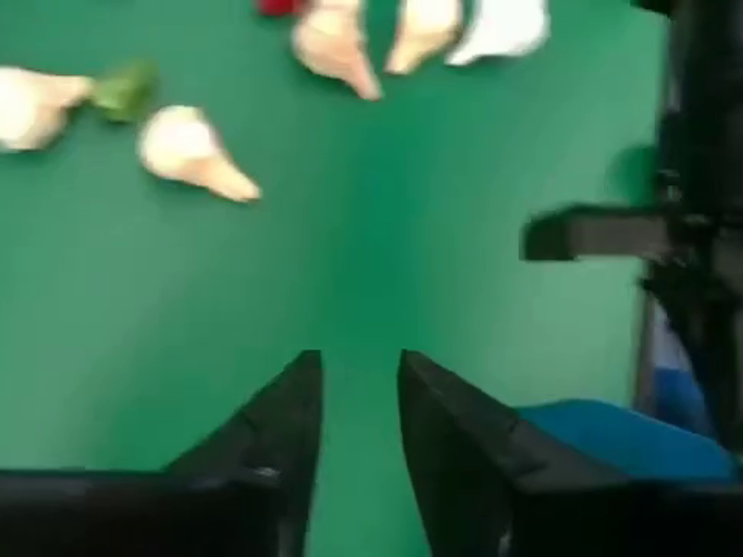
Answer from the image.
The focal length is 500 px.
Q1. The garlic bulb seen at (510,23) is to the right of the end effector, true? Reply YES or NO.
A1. YES

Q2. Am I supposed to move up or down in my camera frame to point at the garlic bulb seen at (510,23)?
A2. up

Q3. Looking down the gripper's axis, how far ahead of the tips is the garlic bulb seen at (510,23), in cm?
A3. 31.3 centimetres

